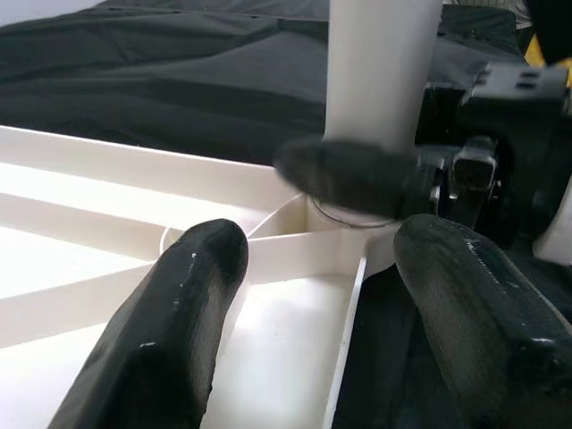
The camera sees the spot at [397, 385] at a depth of 0.145 metres.
Along the camera's viewing axis, the spot at [284, 401] is 0.136 metres out.
The spot at [396, 245] lies at roughly 0.102 metres from the camera.
